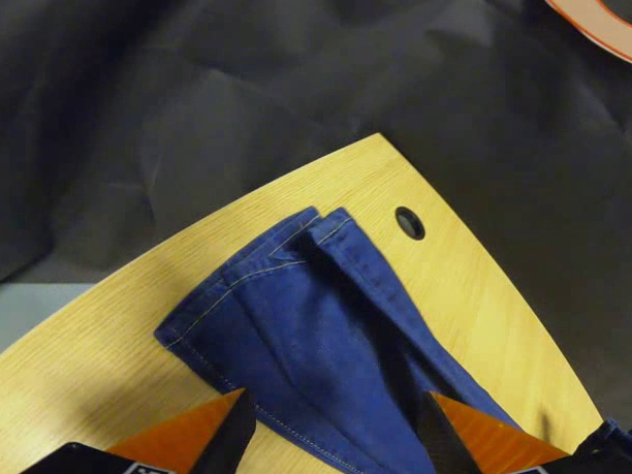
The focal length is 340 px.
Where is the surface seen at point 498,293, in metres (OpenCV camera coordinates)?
(0.336, 0.115, 0.537)

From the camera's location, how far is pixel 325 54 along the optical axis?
1.629 feet

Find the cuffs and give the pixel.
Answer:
[309, 228]

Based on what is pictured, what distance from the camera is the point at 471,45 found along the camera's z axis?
363mm

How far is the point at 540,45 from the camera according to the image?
290 mm

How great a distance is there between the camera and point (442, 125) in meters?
0.482

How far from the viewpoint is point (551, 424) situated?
42.0cm

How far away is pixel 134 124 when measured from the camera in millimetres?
570

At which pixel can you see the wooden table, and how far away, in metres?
[92, 378], 0.180 metres

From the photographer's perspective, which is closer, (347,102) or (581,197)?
(581,197)

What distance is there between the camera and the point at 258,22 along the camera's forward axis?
457mm

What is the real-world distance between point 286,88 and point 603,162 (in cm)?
54.5

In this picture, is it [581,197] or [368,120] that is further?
[368,120]

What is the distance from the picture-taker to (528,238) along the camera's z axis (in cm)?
47.2

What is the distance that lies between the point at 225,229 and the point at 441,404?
267mm

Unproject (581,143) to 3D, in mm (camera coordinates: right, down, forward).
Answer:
(357, -158, 328)

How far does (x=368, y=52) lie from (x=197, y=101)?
1.101ft

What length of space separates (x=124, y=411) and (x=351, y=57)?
60.9cm
